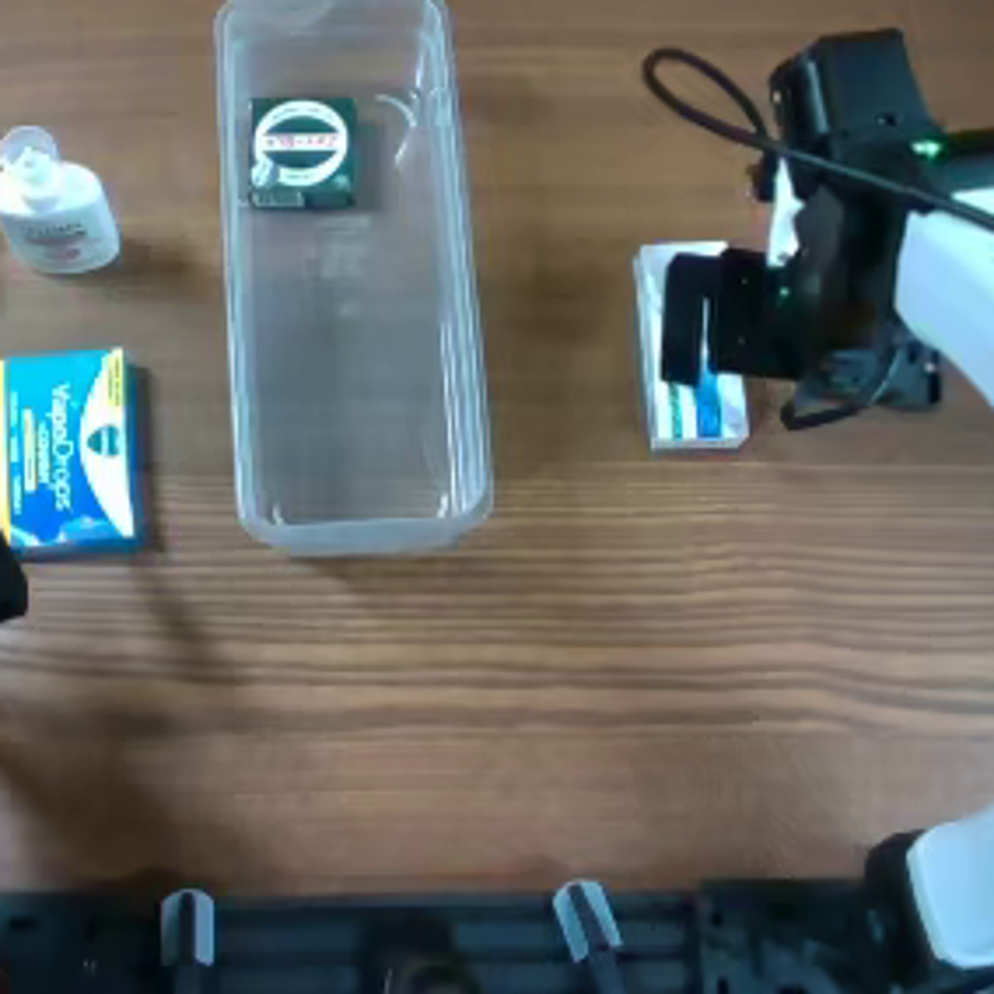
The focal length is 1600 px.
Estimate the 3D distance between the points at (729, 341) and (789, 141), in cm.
10.8
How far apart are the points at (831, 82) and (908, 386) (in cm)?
17.4
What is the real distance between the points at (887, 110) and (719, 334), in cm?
14.6
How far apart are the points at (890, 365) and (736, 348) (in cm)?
7.7
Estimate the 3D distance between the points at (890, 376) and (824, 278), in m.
0.14
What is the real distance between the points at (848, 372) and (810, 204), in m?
0.16
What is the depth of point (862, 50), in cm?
69.8
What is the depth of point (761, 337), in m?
0.79
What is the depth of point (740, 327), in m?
0.79
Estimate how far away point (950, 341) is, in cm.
59.5
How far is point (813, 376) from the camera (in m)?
0.79
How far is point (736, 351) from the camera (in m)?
0.79
